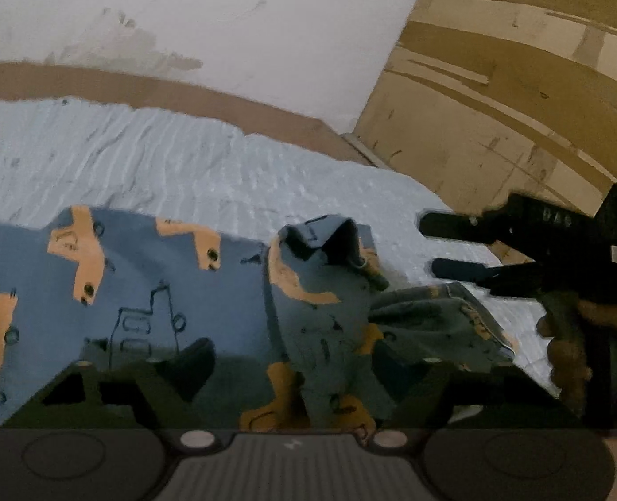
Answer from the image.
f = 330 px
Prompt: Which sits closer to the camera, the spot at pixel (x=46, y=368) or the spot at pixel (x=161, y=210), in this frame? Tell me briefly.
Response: The spot at pixel (x=46, y=368) is closest.

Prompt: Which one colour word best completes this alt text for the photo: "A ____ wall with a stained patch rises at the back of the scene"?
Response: White

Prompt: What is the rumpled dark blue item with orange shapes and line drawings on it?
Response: It is a piece of printed fabric.

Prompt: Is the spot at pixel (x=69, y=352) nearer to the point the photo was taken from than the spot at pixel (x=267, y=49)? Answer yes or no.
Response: yes

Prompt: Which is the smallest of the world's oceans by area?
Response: The Arctic Ocean

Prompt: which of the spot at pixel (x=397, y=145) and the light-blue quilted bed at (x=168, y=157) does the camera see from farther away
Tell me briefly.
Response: The more distant is the spot at pixel (x=397, y=145).

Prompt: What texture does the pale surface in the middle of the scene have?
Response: Wrinkled, with quilted ridges

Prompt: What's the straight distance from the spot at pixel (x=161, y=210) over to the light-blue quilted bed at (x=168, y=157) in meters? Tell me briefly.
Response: That's roughly 0.121m.

